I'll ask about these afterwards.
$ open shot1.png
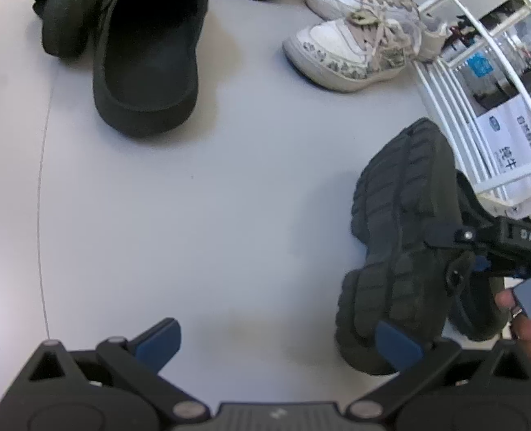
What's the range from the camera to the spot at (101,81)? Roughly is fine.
206 mm
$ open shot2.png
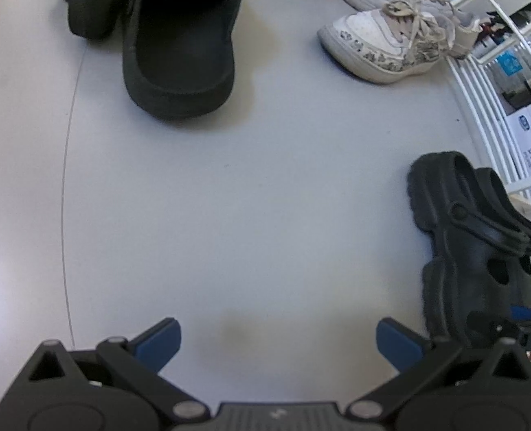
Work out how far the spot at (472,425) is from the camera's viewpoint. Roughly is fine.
38 mm
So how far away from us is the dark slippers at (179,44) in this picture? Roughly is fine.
232 mm
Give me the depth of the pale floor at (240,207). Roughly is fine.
231 mm
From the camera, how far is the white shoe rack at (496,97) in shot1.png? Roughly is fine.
772 mm
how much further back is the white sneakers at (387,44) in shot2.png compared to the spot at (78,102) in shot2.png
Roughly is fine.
115 mm
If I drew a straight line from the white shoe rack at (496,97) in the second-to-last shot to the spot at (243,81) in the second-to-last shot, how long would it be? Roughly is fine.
975 mm
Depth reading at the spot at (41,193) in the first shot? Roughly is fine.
186 mm
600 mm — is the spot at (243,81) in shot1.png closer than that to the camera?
yes
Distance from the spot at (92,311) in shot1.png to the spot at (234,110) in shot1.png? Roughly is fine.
223 mm
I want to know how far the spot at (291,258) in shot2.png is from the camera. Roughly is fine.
235 mm
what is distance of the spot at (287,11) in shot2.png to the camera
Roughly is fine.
350 mm
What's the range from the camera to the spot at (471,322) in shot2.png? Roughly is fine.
222 mm
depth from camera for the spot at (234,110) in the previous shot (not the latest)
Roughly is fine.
293 mm
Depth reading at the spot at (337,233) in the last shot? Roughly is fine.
260 mm
